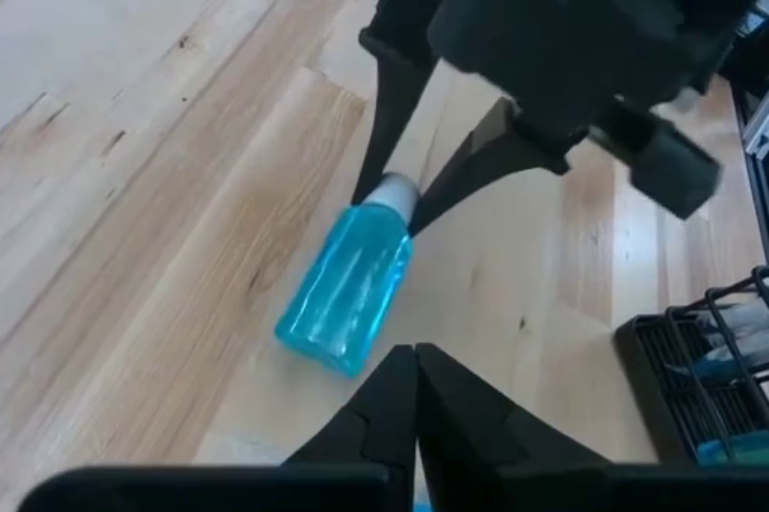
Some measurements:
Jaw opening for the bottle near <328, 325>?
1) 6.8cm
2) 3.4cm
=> 2)
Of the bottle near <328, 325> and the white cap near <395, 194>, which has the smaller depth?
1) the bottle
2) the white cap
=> 1)
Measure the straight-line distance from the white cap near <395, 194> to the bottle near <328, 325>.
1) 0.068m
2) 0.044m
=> 1)
